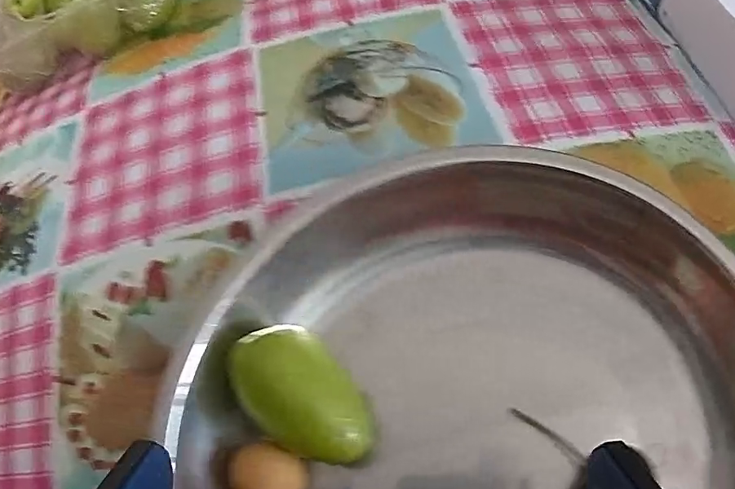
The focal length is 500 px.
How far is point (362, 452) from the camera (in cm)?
16.3
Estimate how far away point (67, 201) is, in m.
0.252
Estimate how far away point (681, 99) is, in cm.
22.4
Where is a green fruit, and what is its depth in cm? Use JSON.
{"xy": [289, 385], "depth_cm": 16.0}
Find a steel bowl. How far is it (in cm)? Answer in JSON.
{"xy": [475, 285], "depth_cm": 19.7}
